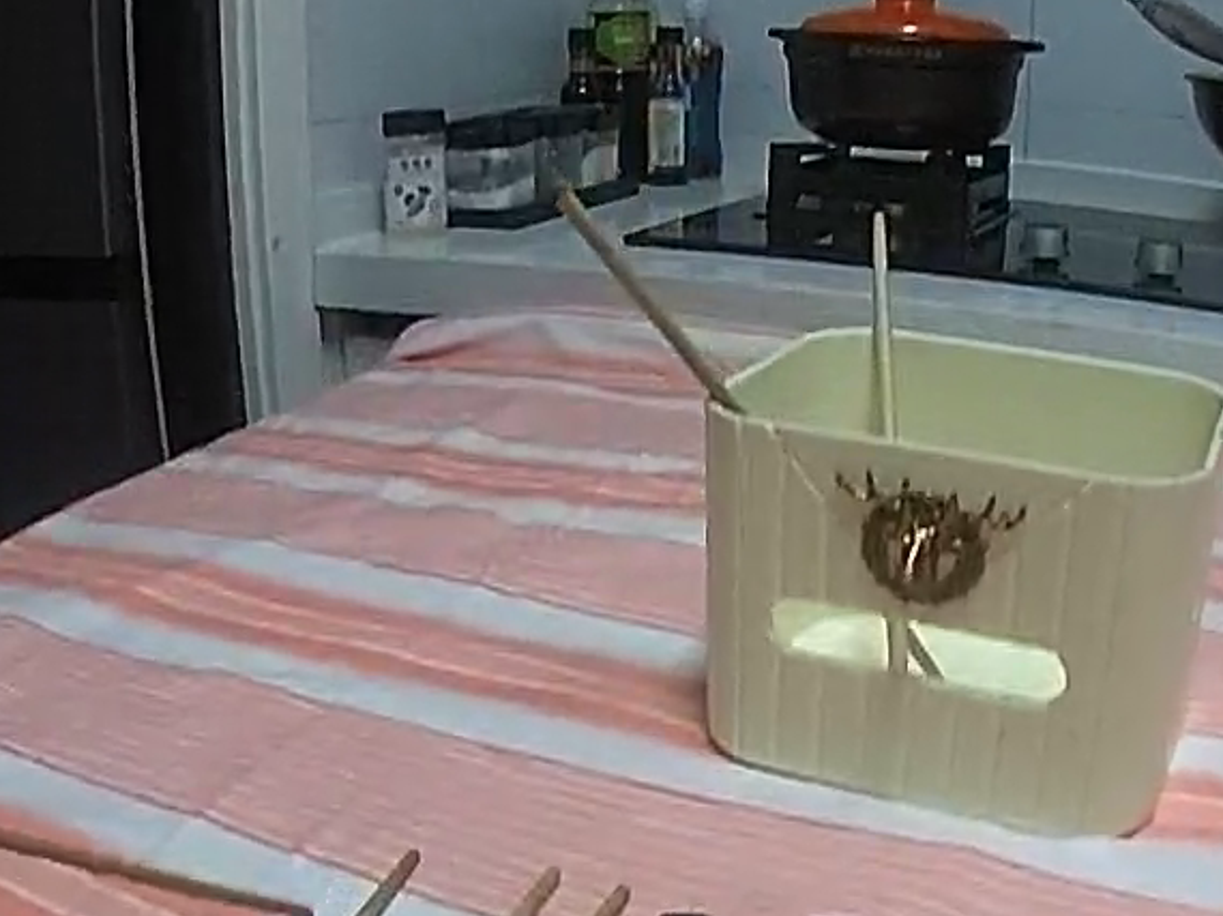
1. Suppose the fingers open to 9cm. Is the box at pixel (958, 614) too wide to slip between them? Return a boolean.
True
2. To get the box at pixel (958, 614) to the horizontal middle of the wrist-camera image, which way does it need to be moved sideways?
Left.
